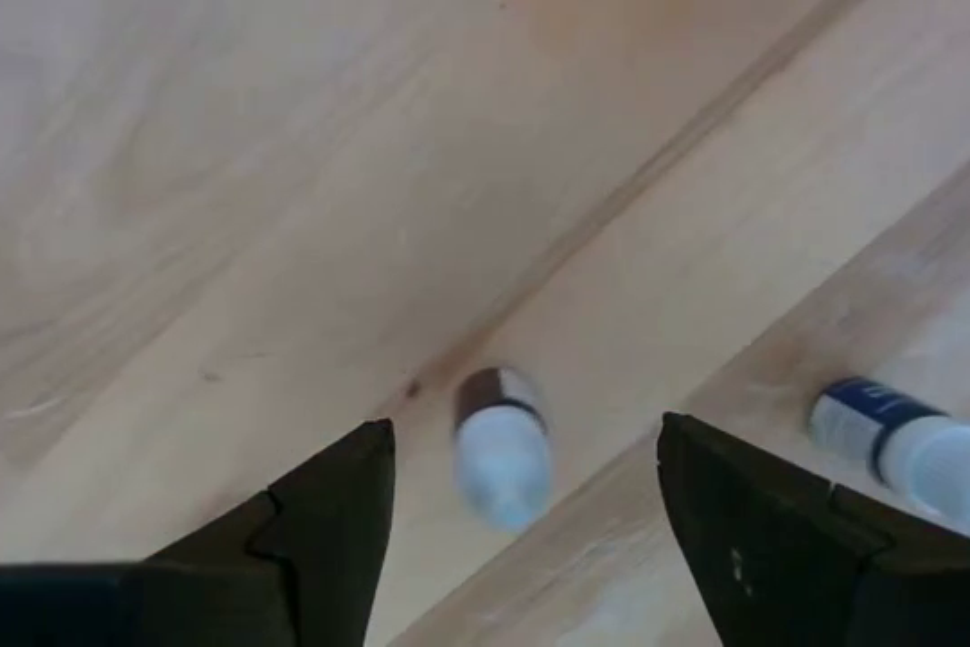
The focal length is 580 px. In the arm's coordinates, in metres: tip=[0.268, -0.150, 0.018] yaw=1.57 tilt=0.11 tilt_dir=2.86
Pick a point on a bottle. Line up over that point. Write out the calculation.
Bottle: at (927, 455)
Where the gripper would land: (521, 430)
Error right in the image: about 0.072 m
Error up in the image: about -0.003 m
Image right, in the arm's axes = (cos(yaw), sin(yaw)) = (cos(1.57), sin(1.57)) = (0.001, 1.000)
Image up, in the arm's axes = (-sin(yaw), cos(yaw)) = (-1.000, 0.001)
Move = error right * image right + error up * image up = 0.072 * (0.001, 1.000) + (-0.003) * (-1.000, 0.001) = (0.003, 0.072) m
New position = tip + move = (0.268, -0.150) + (0.003, 0.072) = (0.271, -0.078) m
Length of the move = sqrt(0.003^2 + 0.072^2) = 0.072 m
Lined up before the move (within 0.02 m)? 0.072 >= 0.02, so no
